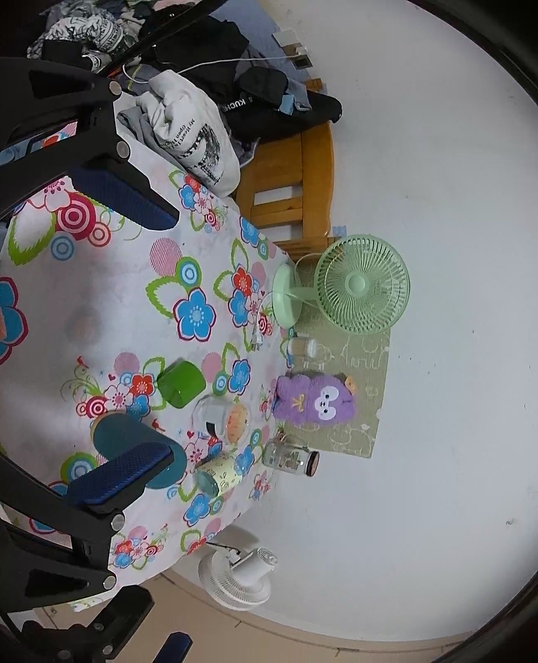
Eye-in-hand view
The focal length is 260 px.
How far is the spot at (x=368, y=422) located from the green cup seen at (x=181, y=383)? Close to 570 millimetres.
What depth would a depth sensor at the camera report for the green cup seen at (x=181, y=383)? About 317 millimetres from the camera.
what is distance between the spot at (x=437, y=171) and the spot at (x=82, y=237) Around 965 millimetres.
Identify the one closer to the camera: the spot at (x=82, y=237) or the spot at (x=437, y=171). Should be the spot at (x=82, y=237).
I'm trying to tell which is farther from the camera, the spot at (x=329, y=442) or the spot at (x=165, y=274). The more distant is the spot at (x=329, y=442).
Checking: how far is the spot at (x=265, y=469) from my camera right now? Somewhere near 662 millimetres.
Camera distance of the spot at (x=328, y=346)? The spot at (x=328, y=346) sits about 720 millimetres away.
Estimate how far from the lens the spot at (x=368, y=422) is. About 641 millimetres from the camera.
